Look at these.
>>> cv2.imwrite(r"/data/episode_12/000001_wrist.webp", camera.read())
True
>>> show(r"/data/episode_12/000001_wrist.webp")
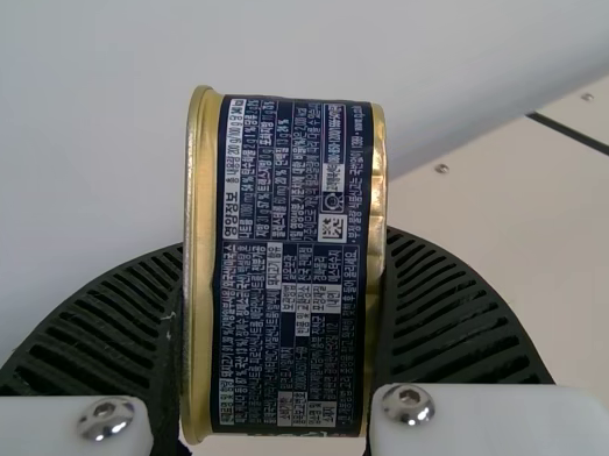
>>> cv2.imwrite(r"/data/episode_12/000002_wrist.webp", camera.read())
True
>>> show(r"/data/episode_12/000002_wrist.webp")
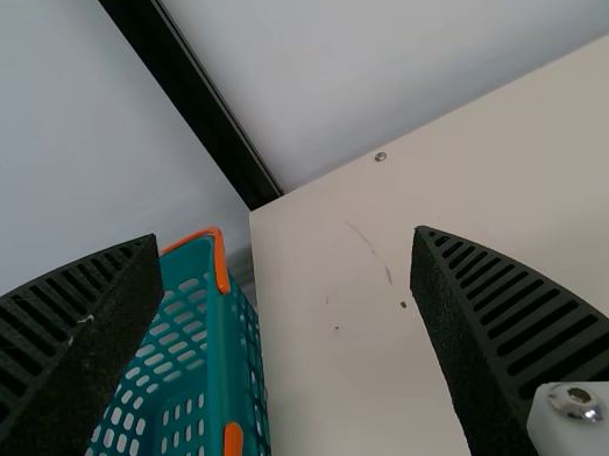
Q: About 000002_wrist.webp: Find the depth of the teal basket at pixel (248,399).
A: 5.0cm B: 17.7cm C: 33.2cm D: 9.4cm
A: C
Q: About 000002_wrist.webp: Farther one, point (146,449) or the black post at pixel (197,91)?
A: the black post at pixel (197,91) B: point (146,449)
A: B
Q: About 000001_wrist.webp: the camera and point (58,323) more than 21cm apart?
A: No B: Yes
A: A
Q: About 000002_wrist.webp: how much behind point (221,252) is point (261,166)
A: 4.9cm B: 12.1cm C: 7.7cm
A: B
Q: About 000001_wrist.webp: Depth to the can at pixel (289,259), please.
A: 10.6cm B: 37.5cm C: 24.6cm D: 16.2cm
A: A
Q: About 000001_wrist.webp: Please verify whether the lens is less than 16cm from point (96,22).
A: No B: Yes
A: A
